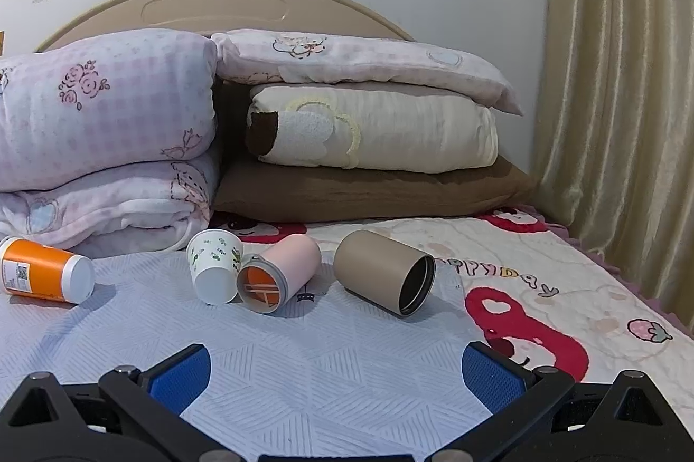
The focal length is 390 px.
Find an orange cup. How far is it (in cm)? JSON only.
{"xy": [41, 275], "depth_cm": 37.7}
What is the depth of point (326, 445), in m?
0.277
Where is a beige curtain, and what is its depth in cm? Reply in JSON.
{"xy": [651, 103], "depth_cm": 70.8}
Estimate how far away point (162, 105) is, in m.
0.486
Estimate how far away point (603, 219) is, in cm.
95.2
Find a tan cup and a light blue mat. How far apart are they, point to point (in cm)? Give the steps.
Tan cup: at (384, 272), depth: about 42.5 cm
Light blue mat: at (334, 367), depth: about 36.1 cm
Difference in the image plane: about 10.3 cm
Depth difference = 42.5 - 36.1 = 6.4 cm
Distance = sqrt(difference in the image plane^2 + depth difference^2) = sqrt(10.3^2 + 6.4^2) = 12.1 cm
